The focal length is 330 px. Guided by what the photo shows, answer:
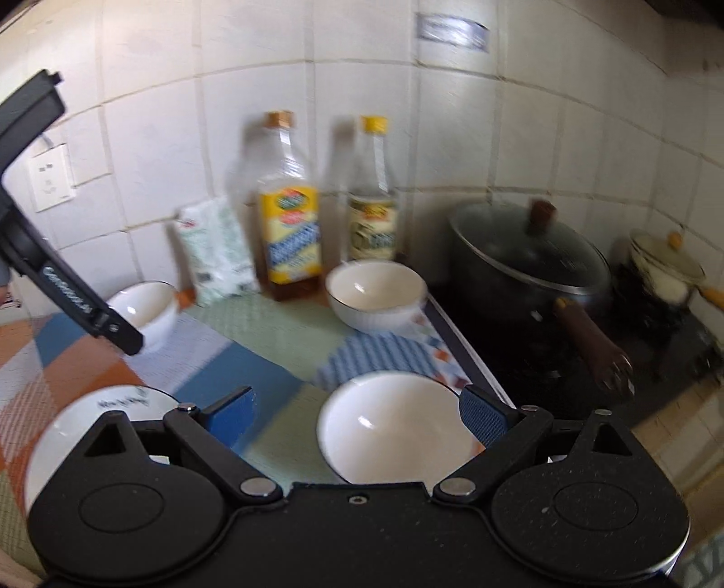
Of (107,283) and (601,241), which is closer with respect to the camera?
(107,283)

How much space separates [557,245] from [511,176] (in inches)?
8.23

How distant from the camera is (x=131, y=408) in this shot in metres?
0.261

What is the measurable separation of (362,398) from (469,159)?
0.434 metres

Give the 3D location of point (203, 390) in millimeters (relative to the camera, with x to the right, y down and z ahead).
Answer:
(-172, 88, 336)

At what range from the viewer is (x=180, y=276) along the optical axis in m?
0.481

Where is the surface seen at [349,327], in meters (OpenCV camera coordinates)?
(-0.009, 0.019, 0.425)

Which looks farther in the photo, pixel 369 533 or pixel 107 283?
pixel 107 283

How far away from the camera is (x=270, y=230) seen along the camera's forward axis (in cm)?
40.7

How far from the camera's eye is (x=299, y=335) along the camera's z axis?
41.3cm

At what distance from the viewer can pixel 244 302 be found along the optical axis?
47.0 centimetres

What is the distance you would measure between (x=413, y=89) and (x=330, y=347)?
38.9 centimetres

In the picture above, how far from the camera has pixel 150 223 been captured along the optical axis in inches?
16.47

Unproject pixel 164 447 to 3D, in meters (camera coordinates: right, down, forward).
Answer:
(-0.053, 0.038, 0.075)

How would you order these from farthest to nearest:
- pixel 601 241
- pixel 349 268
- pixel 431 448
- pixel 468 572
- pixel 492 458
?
1. pixel 601 241
2. pixel 349 268
3. pixel 431 448
4. pixel 492 458
5. pixel 468 572

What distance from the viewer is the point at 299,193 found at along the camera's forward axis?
39.6cm

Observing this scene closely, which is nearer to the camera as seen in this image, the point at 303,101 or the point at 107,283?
the point at 303,101

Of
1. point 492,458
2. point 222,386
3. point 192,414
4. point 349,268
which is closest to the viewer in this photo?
point 492,458

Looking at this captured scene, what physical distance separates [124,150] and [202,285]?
0.241 m

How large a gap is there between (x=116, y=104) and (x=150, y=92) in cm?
5.7

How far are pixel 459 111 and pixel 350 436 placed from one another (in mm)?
487

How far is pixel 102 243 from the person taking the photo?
40.5 cm

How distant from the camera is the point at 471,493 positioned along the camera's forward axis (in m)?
0.053
